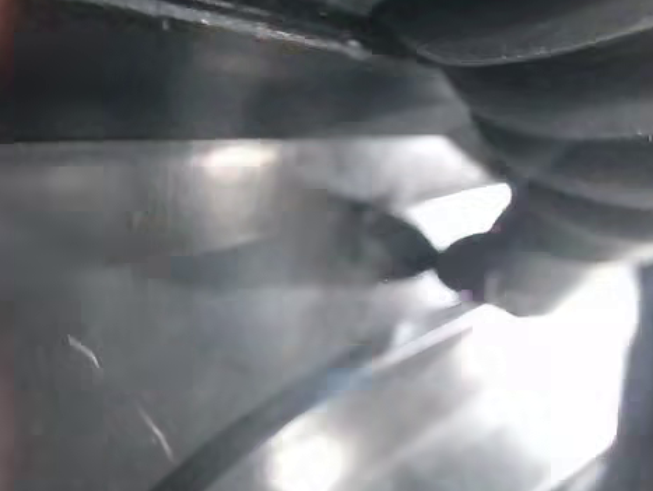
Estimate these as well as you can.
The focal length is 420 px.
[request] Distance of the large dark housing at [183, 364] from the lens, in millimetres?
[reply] It's 99 millimetres away.
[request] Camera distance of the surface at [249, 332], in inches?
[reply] I'd say 4.3 inches.
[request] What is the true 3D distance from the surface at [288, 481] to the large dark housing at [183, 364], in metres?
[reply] roughly 0.049 metres
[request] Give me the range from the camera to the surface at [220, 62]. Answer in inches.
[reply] Its depth is about 3.0 inches.
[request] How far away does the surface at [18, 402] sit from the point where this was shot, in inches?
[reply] The depth is 3.1 inches.
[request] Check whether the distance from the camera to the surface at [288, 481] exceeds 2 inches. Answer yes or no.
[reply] Yes
